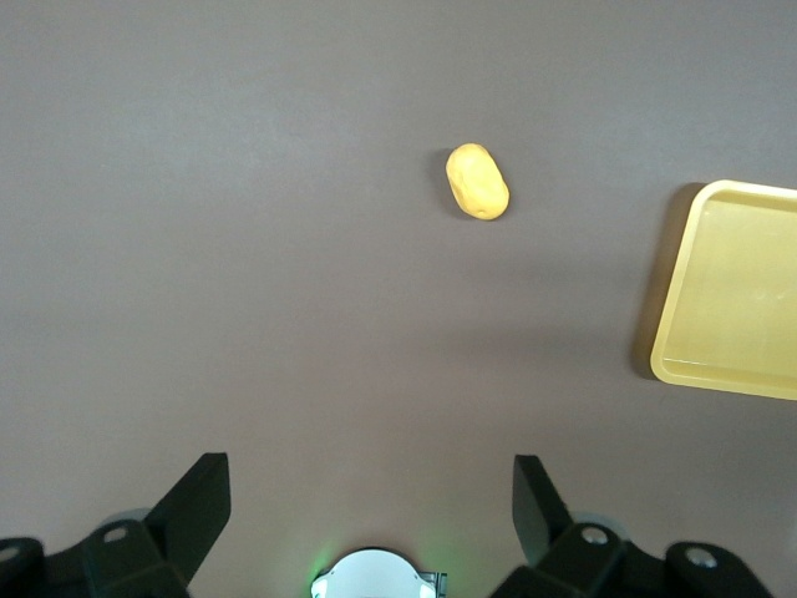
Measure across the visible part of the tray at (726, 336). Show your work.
True size ≈ 25.8 cm
Edge pixels: (722, 389), (749, 185)
Size in pixels = √((749 − 722)² + (389 − 185)²) = 206 px
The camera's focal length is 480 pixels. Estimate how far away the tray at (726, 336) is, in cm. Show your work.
Depth = focal length × true size / size in pixels = 480 × 25.8 / 206 = 60.1 cm
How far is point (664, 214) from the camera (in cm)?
60.0
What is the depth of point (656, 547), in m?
0.69
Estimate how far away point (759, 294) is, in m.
0.61
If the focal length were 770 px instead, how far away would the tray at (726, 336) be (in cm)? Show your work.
Depth = focal length × true size / size in pixels = 770 × 25.8 / 206 = 96.4 cm
